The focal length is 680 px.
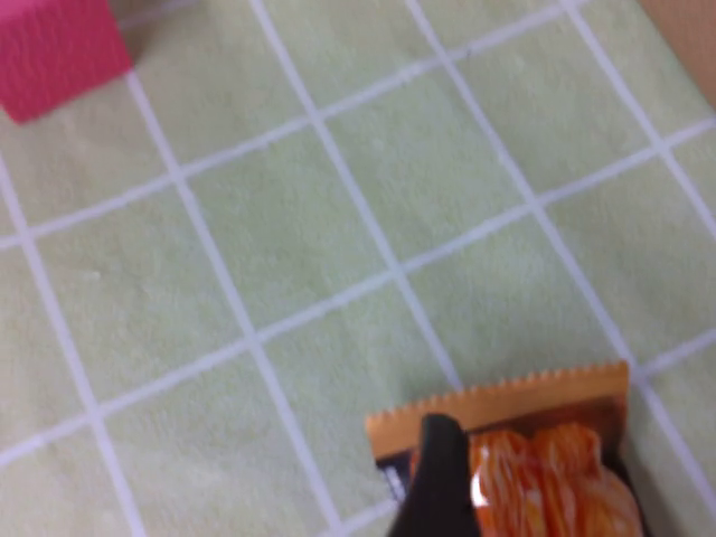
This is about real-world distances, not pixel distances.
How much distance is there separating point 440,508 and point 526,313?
0.10 m

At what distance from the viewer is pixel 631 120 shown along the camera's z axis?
0.19m

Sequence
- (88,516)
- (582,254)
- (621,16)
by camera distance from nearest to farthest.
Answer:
1. (88,516)
2. (582,254)
3. (621,16)

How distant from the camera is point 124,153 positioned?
0.595 feet

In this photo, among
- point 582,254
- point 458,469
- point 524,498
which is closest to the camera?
point 458,469

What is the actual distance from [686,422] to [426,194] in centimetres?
8.5

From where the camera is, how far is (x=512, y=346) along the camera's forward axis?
6.70 inches

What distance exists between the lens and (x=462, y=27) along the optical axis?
0.640 ft

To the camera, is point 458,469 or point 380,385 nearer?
point 458,469

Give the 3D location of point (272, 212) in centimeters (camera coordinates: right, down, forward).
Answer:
(-2.2, -1.9, 17.8)

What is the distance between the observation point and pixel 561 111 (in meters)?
0.19

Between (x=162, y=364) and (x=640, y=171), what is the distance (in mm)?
135

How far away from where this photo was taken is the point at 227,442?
0.16 metres

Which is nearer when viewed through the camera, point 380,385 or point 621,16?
point 380,385

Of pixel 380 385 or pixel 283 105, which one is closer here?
pixel 380 385

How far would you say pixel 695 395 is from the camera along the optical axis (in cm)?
16.8

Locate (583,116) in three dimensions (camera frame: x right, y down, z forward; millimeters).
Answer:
(63, -46, 189)

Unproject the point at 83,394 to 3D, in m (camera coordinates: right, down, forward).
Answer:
(-0.065, 0.027, 0.164)

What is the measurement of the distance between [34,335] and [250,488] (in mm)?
65

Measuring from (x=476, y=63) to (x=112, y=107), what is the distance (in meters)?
0.10

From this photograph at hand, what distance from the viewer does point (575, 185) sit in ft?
0.60

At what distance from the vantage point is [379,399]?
0.543ft

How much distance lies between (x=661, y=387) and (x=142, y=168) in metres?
0.14
